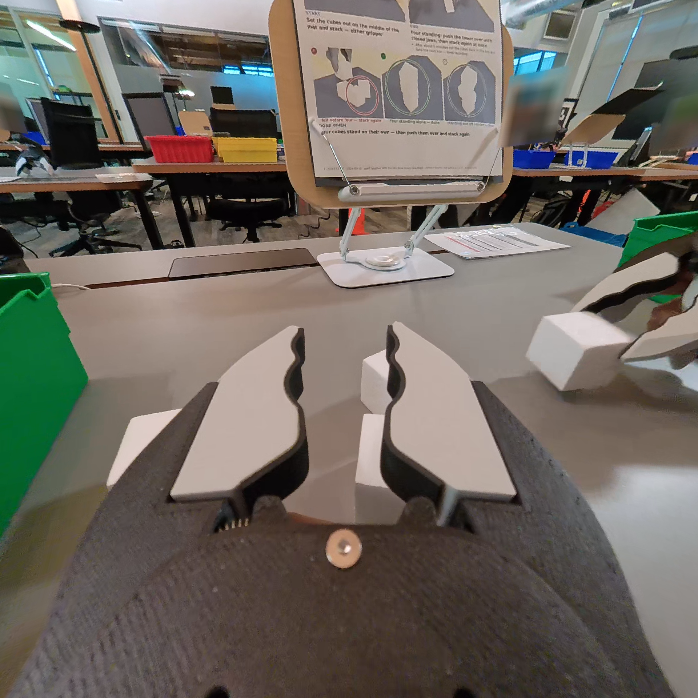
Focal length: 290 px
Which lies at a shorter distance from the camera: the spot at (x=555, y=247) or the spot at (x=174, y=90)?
The spot at (x=555, y=247).
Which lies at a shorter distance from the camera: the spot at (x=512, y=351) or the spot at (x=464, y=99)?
The spot at (x=512, y=351).
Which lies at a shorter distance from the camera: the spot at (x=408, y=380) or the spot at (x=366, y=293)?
The spot at (x=408, y=380).
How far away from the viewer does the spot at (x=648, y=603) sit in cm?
15.4 centimeters.
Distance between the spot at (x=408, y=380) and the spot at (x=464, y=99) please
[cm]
48.5 centimeters.
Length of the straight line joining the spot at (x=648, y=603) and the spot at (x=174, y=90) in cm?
486.7 centimeters.
